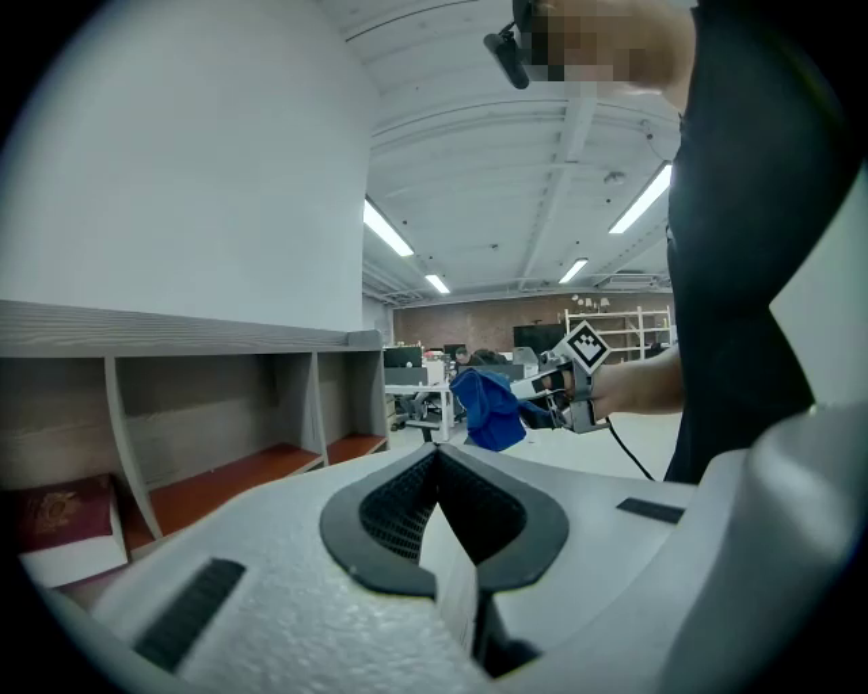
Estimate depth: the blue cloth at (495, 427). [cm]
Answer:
Its depth is about 26.6 centimeters.
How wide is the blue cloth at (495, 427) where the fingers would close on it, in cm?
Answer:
It's about 7.2 centimeters across.
